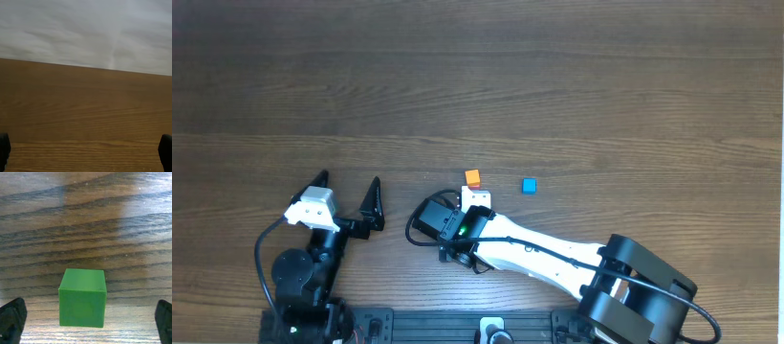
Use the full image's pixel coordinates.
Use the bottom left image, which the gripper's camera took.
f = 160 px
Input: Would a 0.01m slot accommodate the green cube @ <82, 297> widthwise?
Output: no
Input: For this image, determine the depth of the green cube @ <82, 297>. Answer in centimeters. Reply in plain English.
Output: The green cube @ <82, 297> has a depth from the camera of 8.4cm.
